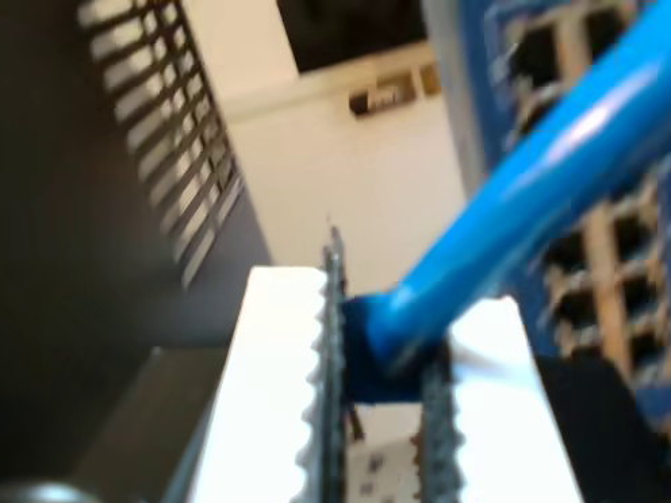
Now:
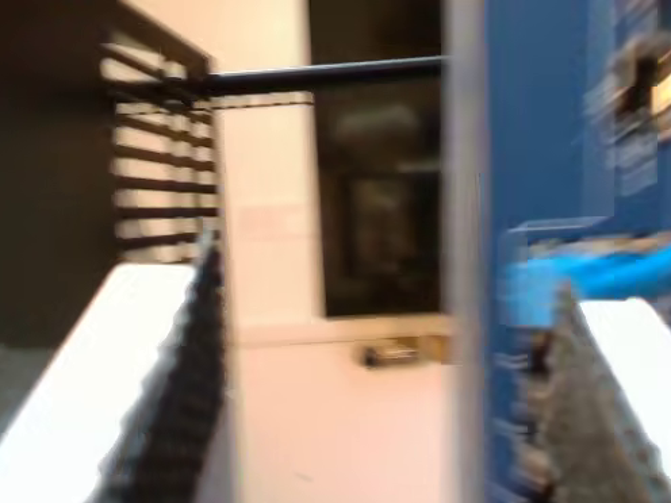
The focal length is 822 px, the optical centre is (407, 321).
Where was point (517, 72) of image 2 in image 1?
out of view
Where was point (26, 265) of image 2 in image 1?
[31, 116]
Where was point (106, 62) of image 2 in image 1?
out of view
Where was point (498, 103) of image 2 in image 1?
out of view
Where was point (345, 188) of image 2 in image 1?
out of view
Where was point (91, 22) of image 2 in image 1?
out of view
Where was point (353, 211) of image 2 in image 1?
out of view
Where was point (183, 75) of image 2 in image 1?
out of view
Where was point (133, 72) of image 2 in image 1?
out of view
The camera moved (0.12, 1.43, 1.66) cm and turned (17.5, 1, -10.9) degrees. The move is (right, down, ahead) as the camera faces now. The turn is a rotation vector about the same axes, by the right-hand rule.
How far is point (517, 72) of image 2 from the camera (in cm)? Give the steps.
In image 1: out of view, so can't triangulate
Estimated depth ≈ 15.1 cm
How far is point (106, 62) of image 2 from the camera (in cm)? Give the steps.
In image 1: out of view, so can't triangulate
Estimated depth ≈ 37.0 cm
